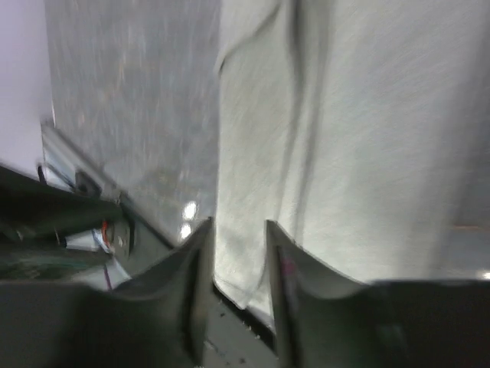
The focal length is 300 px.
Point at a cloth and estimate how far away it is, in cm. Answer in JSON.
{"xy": [354, 100], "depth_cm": 18.4}
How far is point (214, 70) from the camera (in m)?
0.260
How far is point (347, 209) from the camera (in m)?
0.202
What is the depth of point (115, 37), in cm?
36.3
